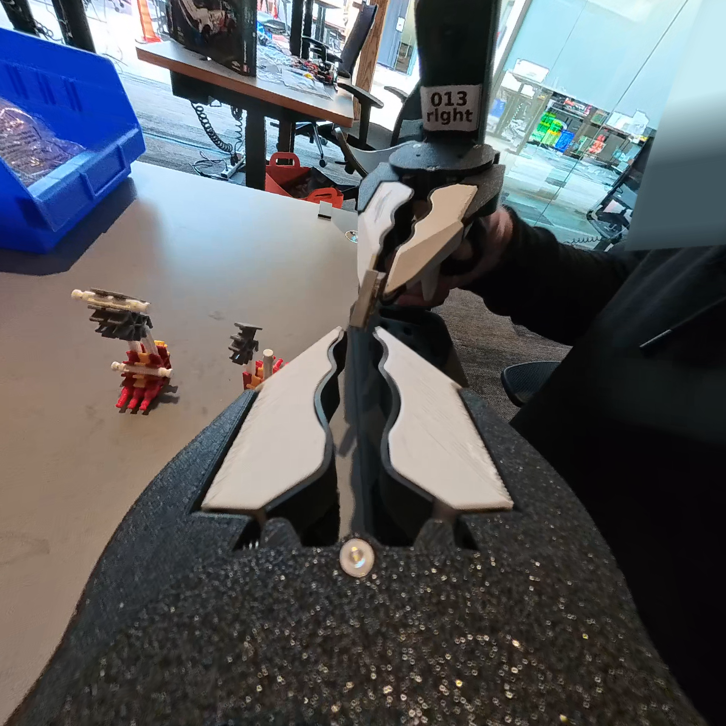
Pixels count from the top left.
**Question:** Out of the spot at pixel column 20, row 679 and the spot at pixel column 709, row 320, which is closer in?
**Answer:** spot at pixel column 20, row 679

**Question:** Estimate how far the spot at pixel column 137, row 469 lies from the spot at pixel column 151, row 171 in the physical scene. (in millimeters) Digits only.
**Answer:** 401

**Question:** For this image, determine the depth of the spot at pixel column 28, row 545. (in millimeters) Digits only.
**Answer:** 138

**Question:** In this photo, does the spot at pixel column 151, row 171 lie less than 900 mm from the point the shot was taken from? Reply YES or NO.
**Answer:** YES

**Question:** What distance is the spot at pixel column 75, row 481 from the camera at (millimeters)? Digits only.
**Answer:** 158

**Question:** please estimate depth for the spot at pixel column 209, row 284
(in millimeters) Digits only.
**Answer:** 280

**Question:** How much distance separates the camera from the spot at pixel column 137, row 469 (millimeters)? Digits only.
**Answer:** 169

